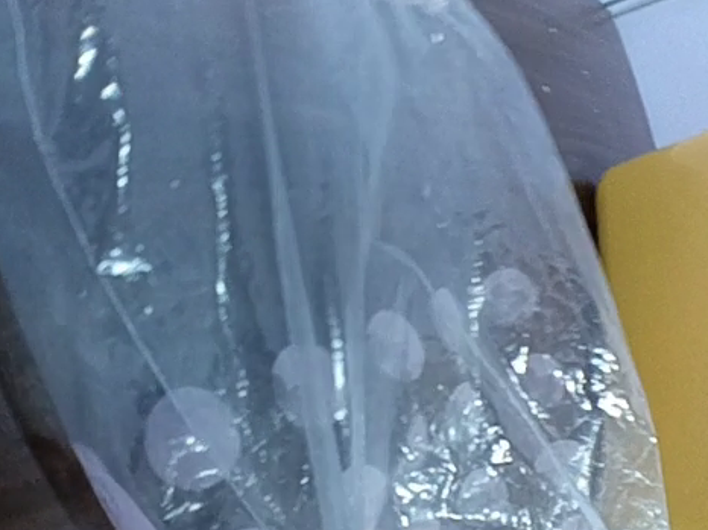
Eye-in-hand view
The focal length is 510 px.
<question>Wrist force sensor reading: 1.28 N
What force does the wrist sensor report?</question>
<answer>The wrist sensor reports 1.28 N.</answer>
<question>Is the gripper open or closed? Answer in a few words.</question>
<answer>Can't tell from this photo.</answer>
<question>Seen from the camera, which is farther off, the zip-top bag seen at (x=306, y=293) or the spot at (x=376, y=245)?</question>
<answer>spot at (x=376, y=245)</answer>
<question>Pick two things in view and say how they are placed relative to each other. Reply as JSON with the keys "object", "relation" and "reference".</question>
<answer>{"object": "yellow object", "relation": "next to", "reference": "clear plastic bag"}</answer>
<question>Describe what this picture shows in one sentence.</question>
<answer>A close-up of a crinkled, see-through plastic bag with pale round spots, with part of a smooth yellow object at the right edge.</answer>
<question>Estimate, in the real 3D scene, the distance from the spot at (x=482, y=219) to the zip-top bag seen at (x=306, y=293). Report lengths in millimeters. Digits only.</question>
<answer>104</answer>
